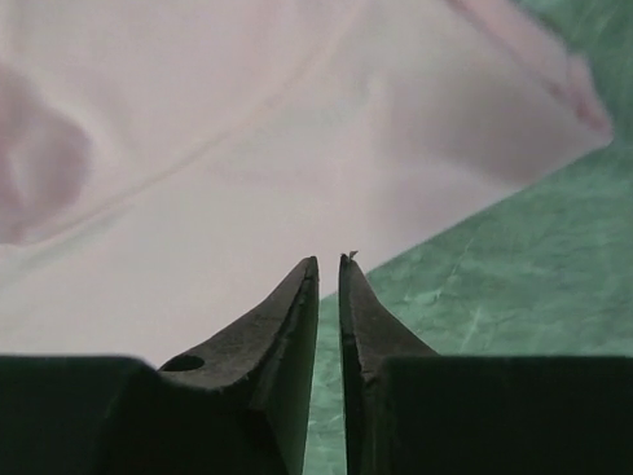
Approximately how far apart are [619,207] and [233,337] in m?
0.182

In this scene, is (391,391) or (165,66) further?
(165,66)

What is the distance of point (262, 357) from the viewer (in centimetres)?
8.1

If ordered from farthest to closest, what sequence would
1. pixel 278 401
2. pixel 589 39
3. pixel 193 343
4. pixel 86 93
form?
pixel 193 343 > pixel 86 93 > pixel 589 39 > pixel 278 401

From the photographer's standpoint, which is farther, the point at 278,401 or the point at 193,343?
the point at 193,343

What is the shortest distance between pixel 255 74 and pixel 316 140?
3.4cm

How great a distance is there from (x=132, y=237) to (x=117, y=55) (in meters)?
0.080

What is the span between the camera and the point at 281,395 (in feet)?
0.290

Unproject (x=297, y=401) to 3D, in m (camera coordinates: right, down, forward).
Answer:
(-0.004, 0.036, 0.113)

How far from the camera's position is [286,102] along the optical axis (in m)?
0.195

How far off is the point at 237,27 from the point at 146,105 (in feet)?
0.158

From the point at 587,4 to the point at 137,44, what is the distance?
0.163 meters

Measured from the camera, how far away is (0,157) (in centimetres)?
21.8

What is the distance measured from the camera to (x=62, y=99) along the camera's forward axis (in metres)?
0.202

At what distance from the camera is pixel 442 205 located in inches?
8.28

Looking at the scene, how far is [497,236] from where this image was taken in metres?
0.215

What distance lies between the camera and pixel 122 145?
210 mm

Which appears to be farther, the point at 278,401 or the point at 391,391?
the point at 278,401

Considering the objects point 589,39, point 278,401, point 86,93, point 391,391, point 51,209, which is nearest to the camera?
point 391,391

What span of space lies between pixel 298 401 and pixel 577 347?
181mm

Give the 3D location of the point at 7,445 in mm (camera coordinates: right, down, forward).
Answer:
(-19, 13, 33)

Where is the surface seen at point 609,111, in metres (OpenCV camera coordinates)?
(0.112, -0.048, 0.185)

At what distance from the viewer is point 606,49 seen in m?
0.174
